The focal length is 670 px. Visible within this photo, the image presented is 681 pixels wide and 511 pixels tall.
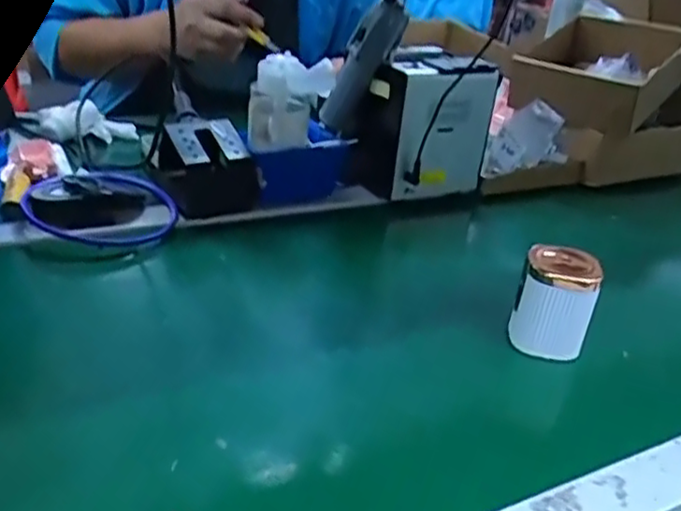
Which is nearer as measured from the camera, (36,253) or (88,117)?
(36,253)

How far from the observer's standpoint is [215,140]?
25.84 inches

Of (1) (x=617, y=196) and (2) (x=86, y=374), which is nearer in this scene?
(2) (x=86, y=374)

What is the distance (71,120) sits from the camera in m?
0.794

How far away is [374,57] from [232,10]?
33.7 centimetres

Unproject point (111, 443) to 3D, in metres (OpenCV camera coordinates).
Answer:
(-0.236, 0.194, 0.691)

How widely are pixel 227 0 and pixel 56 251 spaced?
468 mm

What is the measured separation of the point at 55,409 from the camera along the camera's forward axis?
67.3 centimetres

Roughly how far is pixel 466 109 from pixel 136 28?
1.991 feet

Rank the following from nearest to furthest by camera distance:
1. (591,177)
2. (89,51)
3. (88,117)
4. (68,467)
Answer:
(68,467) → (88,117) → (591,177) → (89,51)

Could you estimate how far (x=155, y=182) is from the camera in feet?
2.332

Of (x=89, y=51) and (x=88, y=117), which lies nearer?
(x=88, y=117)

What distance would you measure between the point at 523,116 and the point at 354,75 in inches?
8.90

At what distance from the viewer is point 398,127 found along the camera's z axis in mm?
704

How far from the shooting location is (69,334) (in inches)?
25.90

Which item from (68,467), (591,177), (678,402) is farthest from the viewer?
(678,402)

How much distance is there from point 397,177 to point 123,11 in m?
0.600

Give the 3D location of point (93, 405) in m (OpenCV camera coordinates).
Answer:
(-0.252, 0.153, 0.683)

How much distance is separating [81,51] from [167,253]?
612 millimetres

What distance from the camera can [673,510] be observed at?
382 mm

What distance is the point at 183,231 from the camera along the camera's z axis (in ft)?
2.124

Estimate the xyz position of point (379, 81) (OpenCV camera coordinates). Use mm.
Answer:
(40, -180, 696)

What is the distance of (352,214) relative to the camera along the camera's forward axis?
71.2 centimetres
